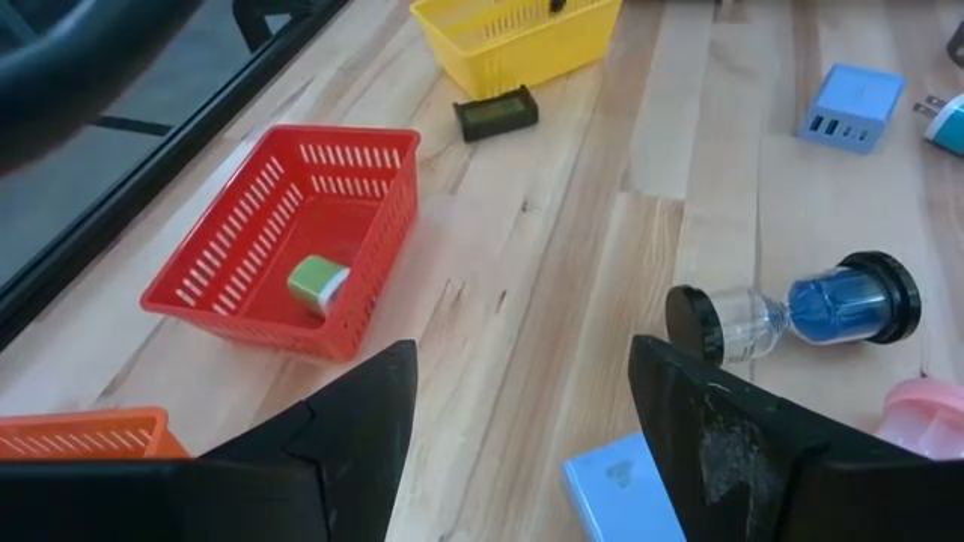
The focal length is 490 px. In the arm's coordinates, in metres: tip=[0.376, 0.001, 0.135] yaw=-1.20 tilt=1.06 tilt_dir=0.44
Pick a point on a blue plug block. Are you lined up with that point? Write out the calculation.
Blue plug block: at (851, 107)
Spot straight below the gripper: (550, 523)
Gap right in the image ~ 0.219 m
Gap up in the image ~ 0.232 m
Image right, in the arm's axes = (cos(yaw), sin(yaw)) = (cos(-1.20), sin(-1.20)) = (0.362, -0.932)
Image up, in the arm's axes = (-sin(yaw), cos(yaw)) = (0.932, 0.362)
Move = gap right * image right + gap up * image up = 0.219 * (0.362, -0.932) + 0.232 * (0.932, 0.362) = (0.296, -0.120) m
New position = tip + move = (0.376, 0.001) + (0.296, -0.120) = (0.672, -0.119) m
Distance to move = sqrt(0.296**2 + (-0.120)**2) = 0.319 m
Lined up (within 0.02 m)? 0.319 >= 0.02, so no
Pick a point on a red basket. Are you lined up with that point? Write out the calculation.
Red basket: at (320, 196)
Spot straight below the gripper: (550, 523)
Gap right in the image ~ -0.150 m
Gap up in the image ~ 0.224 m
Image right, in the arm's axes = (cos(yaw), sin(yaw)) = (cos(-1.20), sin(-1.20)) = (0.362, -0.932)
Image up, in the arm's axes = (-sin(yaw), cos(yaw)) = (0.932, 0.362)
Move = gap right * image right + gap up * image up = -0.150 * (0.362, -0.932) + 0.224 * (0.932, 0.362) = (0.154, 0.221) m
New position = tip + move = (0.376, 0.001) + (0.154, 0.221) = (0.530, 0.222) m
Distance to move = sqrt(0.154**2 + 0.221**2) = 0.269 m
Lined up (within 0.02 m)? 0.269 >= 0.02, so no
